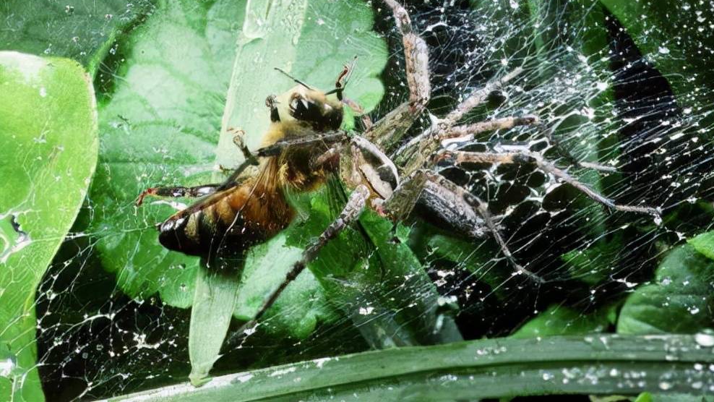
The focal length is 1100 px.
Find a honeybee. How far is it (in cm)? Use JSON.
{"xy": [261, 176], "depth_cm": 6.8}
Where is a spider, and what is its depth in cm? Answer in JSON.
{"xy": [355, 162], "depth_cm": 6.8}
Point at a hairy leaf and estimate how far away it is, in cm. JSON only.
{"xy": [192, 109], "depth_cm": 7.1}
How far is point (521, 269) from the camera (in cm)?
6.9
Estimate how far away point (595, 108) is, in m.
0.068
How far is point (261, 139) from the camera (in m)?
0.069
